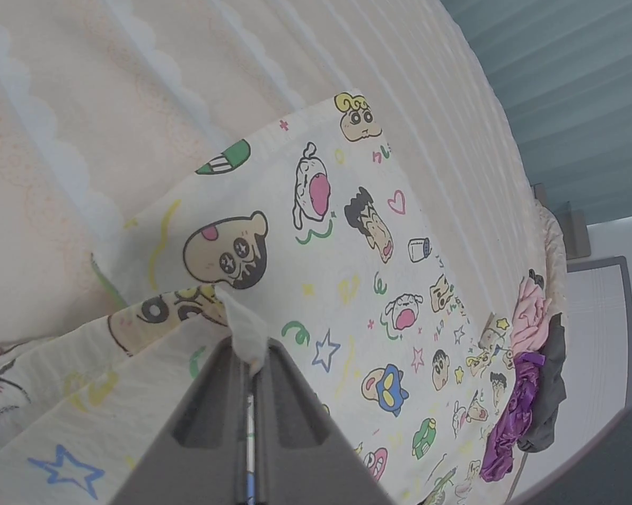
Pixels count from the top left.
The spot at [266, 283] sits 14.6 centimeters from the camera.
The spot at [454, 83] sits 49.5 centimeters from the camera.
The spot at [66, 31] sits 7.4 centimeters from the camera.
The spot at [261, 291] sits 14.4 centimeters from the camera.
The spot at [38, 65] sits 6.8 centimeters from the camera.
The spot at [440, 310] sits 29.3 centimeters from the camera.
